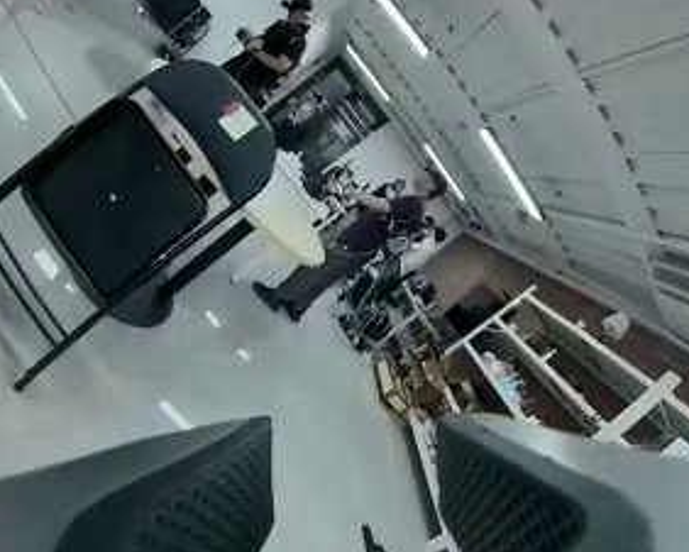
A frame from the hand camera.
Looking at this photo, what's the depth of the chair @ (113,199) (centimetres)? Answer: 84.6 cm
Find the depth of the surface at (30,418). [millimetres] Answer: 781 mm
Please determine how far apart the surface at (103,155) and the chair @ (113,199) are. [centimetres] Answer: 12.1 cm
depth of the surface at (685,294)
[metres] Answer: 2.259 m
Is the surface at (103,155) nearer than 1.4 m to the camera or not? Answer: yes
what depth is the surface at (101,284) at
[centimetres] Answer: 87.2 cm
